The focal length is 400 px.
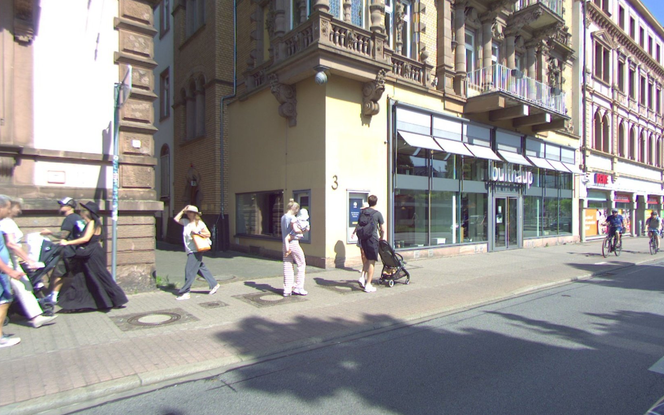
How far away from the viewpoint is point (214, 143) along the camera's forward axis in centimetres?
1512

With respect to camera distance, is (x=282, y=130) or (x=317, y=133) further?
(x=282, y=130)

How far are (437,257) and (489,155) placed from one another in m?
4.28

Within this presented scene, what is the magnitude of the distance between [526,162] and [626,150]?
15.8 m

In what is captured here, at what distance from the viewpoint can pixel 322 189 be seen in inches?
422

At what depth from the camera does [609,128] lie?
80.1ft

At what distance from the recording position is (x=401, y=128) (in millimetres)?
12104

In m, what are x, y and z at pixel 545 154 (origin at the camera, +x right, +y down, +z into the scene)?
(9.67, -2.30, 18.20)

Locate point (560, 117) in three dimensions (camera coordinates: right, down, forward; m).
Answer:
(9.78, -3.68, 17.19)

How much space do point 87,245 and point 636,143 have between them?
33356 millimetres

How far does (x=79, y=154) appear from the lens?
23.6ft

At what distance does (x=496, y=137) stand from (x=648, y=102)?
21950 millimetres

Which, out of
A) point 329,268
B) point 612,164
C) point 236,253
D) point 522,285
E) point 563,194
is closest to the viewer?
point 522,285

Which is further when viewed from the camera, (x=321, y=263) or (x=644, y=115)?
(x=644, y=115)

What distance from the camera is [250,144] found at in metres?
13.9

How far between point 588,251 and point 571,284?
27.7 feet

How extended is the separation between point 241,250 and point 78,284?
845 centimetres

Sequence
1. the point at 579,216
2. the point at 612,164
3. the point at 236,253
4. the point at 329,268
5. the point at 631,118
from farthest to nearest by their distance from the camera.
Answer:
the point at 631,118 > the point at 612,164 > the point at 579,216 > the point at 236,253 > the point at 329,268

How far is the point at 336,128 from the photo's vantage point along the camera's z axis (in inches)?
426

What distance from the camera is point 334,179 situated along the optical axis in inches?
425

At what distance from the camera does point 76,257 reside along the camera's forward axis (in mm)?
6081

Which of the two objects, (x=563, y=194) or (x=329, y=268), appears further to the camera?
(x=563, y=194)

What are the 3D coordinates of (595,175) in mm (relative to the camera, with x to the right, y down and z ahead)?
(15061, -1772, 22851)
